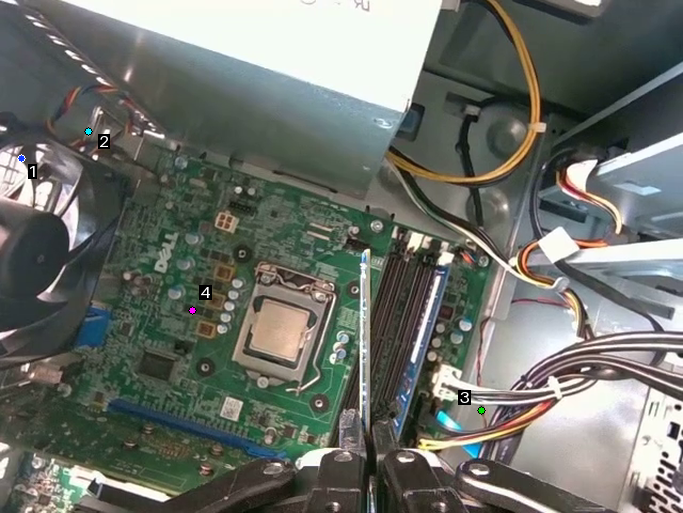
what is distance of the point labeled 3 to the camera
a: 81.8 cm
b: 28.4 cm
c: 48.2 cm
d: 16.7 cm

b

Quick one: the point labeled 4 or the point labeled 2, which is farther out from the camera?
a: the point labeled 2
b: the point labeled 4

b

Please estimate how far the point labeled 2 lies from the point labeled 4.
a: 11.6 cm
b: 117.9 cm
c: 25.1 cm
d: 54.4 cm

a

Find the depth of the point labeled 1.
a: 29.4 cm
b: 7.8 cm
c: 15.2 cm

c

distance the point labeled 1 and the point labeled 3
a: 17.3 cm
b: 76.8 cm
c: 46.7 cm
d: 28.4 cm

d

